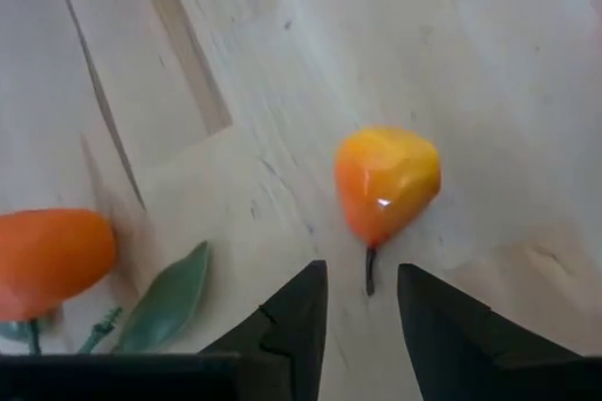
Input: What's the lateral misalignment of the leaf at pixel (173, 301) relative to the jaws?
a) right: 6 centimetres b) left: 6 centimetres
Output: b
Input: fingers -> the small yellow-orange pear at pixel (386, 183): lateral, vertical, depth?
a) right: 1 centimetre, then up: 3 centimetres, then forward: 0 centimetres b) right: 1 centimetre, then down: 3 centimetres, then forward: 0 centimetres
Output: a
